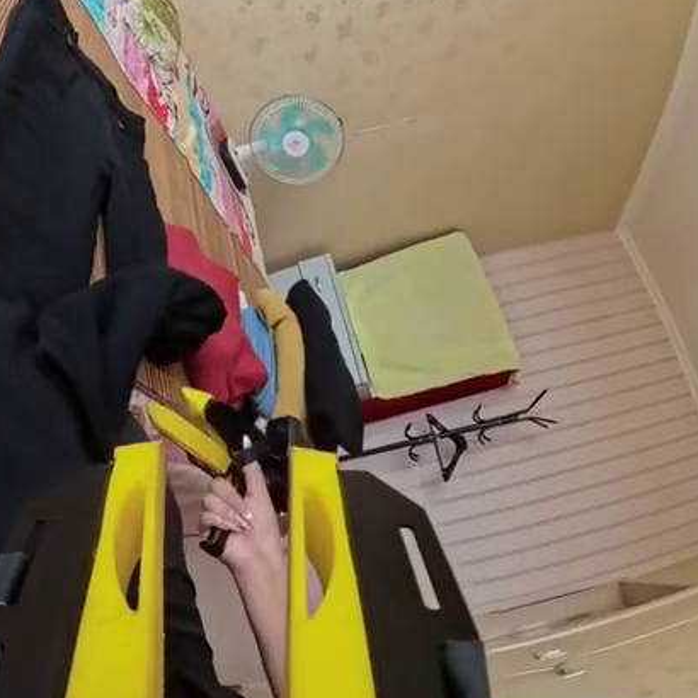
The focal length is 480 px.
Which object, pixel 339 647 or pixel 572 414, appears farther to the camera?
pixel 572 414

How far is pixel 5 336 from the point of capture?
306 millimetres

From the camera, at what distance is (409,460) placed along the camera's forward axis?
284.9 centimetres

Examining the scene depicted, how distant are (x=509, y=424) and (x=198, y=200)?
227.7cm

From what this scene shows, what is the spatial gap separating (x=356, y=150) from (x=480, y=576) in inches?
93.54

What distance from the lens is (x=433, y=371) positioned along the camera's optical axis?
9.070 ft

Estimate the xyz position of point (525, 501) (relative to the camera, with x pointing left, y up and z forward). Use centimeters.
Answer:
(-107.3, -84.1, 271.0)

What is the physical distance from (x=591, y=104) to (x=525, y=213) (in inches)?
35.34

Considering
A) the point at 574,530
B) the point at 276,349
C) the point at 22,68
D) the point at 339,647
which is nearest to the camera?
the point at 339,647

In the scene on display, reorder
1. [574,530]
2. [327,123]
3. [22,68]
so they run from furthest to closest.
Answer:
1. [574,530]
2. [327,123]
3. [22,68]

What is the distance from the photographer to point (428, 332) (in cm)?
285.3

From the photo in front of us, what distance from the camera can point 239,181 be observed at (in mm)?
1905

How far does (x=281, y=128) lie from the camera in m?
1.851

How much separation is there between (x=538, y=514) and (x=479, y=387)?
0.826 m

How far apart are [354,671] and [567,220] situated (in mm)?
3712

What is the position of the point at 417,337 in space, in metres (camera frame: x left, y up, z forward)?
(-0.401, 0.071, 2.847)

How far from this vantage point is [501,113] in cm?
238.0

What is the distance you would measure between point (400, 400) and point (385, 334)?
39.4 cm

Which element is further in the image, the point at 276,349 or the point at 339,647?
the point at 276,349

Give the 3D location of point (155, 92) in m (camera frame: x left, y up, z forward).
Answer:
(0.479, 0.728, 1.182)

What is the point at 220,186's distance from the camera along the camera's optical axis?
1592mm

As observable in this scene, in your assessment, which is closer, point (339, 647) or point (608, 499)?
point (339, 647)

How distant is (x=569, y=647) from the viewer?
57.44 inches
